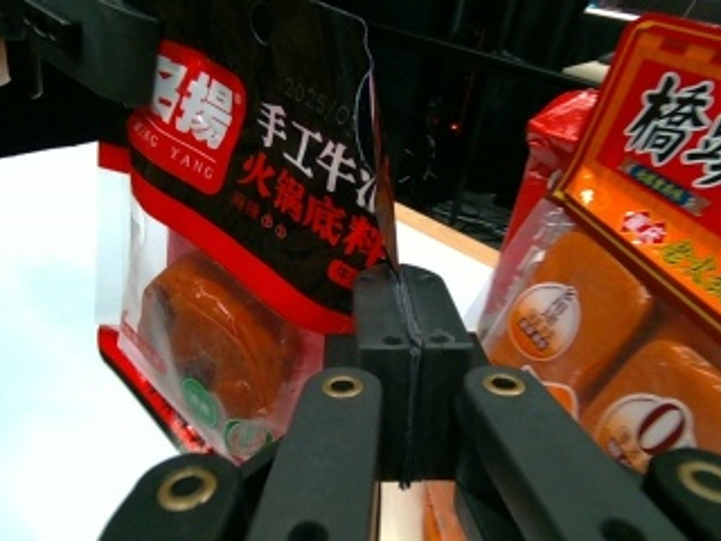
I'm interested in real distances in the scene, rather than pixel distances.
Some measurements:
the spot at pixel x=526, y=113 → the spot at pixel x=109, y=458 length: 209.7cm
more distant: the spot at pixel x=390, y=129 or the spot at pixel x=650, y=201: the spot at pixel x=390, y=129
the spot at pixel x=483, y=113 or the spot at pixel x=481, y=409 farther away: the spot at pixel x=483, y=113
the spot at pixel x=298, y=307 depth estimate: 13.5cm
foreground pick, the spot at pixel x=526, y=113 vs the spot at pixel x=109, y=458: the spot at pixel x=109, y=458
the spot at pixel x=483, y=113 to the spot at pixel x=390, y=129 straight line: 32.9cm
